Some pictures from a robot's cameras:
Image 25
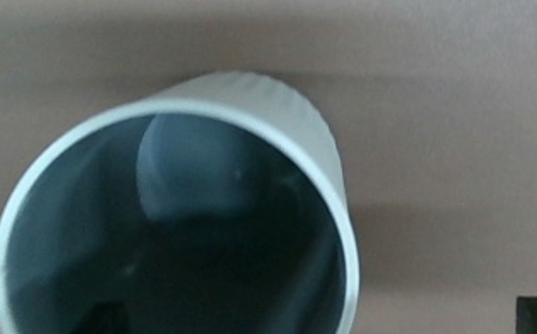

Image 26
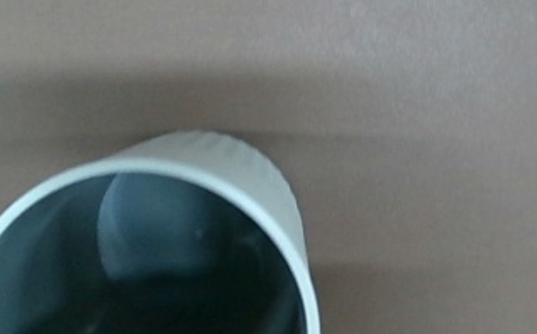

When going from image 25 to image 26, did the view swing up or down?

up

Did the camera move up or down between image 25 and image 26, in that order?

up

